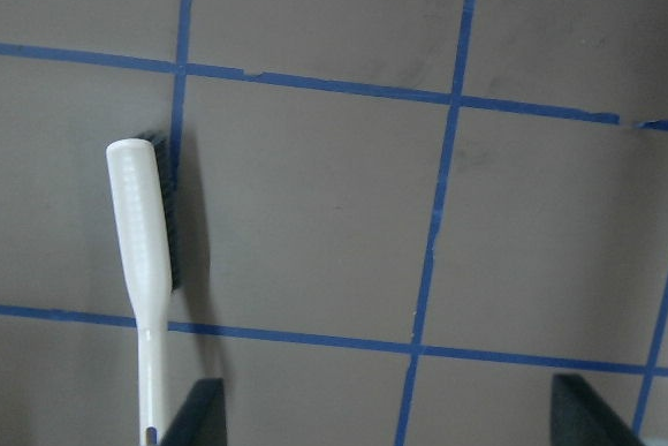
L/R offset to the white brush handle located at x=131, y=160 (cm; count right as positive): -18
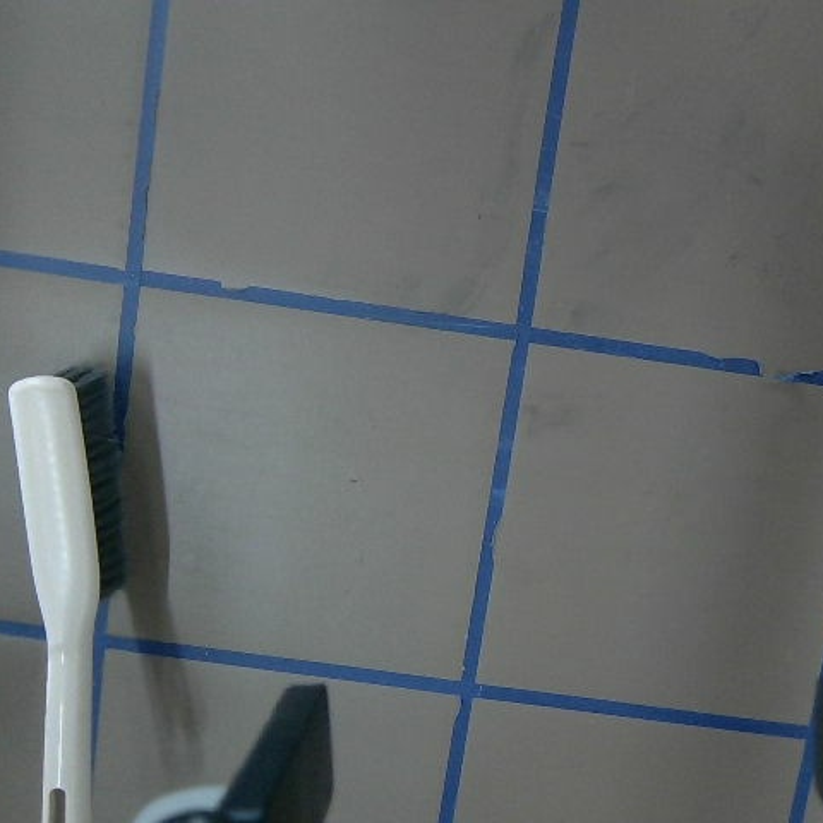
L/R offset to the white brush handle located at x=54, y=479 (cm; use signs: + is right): -27
